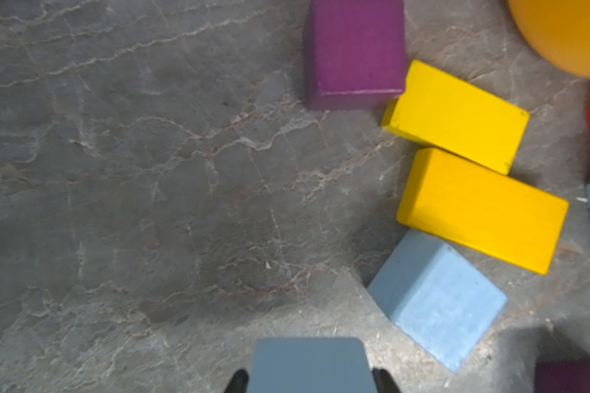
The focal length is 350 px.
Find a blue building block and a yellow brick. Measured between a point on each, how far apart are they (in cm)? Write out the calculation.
Blue building block: at (441, 301), depth ~ 11.4 cm
Yellow brick: at (444, 113), depth ~ 12.9 cm
Gap in the image plane ~ 6.0 cm
Depth gap = 12.9 - 11.4 = 1.5 cm
Distance = sqrt(gap in the image plane**2 + depth gap**2) = sqrt(6.0**2 + 1.5**2) = 6.2 cm
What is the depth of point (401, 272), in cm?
12.5
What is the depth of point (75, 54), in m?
0.126
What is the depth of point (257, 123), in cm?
13.4
